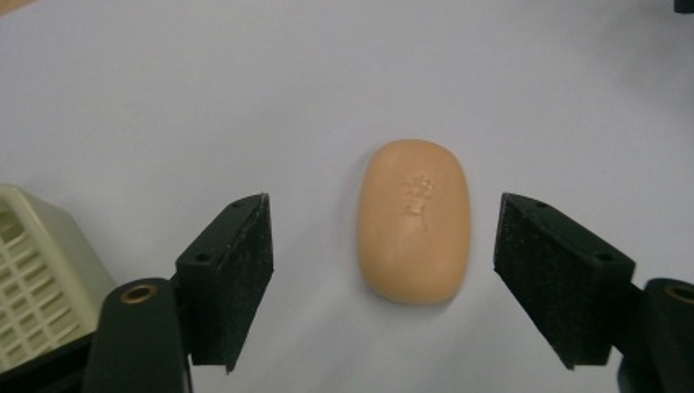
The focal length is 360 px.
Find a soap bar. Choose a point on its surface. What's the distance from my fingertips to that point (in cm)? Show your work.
Where the fingertips would meet: pixel (379, 217), depth ≈ 11.2 cm
Soap bar: pixel (413, 231), depth ≈ 17.0 cm
Ahead = object depth - fingertip depth = 17.0 - 11.2 = 5.8 cm
Right of the fingertips ≈ 2.2 cm
Down from the fingertips ≈ 1.1 cm
Straight-line distance = √(ahead² + right² + down²) = √(5.8² + 2.2² + 1.1²) = 6.3 cm
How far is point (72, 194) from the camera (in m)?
0.205
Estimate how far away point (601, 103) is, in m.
0.239
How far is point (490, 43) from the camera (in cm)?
26.7
